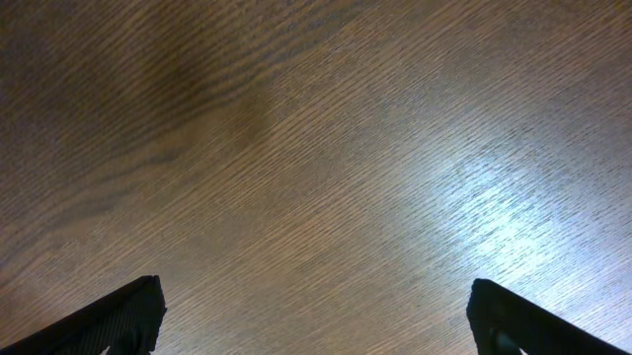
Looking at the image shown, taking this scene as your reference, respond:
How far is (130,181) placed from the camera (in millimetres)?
185

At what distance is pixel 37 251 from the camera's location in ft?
0.641

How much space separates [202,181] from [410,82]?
0.426ft

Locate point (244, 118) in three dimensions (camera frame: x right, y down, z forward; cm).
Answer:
(-3.8, -3.2, 17.7)

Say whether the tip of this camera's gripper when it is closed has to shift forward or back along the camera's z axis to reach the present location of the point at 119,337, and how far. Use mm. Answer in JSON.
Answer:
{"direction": "back", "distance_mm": 19}

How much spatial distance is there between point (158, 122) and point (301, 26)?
0.094 metres

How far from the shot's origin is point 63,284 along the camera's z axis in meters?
0.202

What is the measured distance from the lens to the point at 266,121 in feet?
0.585

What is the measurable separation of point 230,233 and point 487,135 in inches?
6.38

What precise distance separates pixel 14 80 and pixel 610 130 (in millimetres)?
333

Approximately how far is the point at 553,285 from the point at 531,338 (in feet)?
0.615

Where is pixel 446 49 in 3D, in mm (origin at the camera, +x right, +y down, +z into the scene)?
(72, -68, 171)

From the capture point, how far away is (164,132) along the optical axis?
17.8 centimetres

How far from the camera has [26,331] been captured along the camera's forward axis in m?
0.211

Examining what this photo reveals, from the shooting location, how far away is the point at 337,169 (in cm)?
18.7

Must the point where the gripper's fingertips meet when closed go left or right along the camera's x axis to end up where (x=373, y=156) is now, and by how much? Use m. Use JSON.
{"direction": "right", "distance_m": 0.035}

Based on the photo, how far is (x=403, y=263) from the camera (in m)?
0.204

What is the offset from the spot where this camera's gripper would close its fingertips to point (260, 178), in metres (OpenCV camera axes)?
(-0.031, -0.033, 0.092)

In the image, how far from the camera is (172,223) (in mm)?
193

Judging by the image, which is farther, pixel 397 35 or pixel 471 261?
pixel 471 261

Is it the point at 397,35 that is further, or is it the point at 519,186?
the point at 519,186

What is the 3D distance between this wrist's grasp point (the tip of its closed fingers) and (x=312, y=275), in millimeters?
114

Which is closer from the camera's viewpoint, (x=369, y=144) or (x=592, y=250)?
(x=369, y=144)

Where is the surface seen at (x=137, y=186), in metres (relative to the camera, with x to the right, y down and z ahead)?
(-0.102, 0.006, 0.186)

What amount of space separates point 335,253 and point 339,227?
0.018 metres
